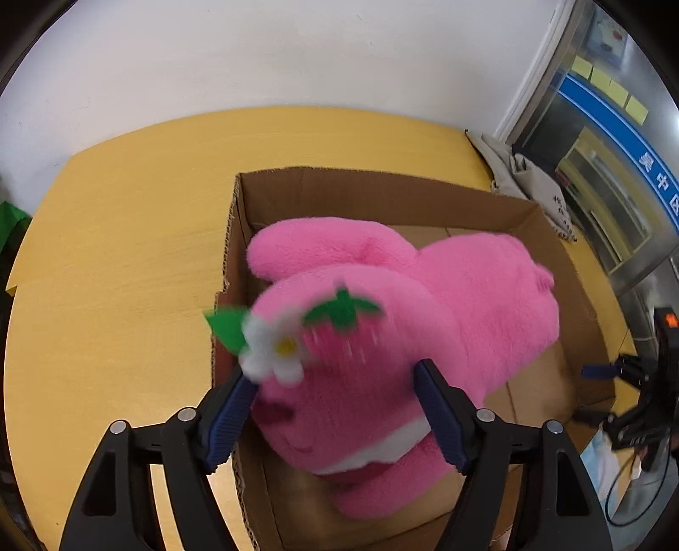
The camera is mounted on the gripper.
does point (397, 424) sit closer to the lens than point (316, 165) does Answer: Yep
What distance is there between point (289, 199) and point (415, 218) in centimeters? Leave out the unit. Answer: 16.1
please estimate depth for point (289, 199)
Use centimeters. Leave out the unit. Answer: 24.4
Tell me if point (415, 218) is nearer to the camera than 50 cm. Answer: Yep
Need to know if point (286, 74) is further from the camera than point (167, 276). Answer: Yep
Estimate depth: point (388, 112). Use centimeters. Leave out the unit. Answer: 57.2
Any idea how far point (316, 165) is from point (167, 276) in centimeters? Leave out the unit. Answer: 27.3
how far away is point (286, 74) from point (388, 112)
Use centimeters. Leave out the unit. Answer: 29.5
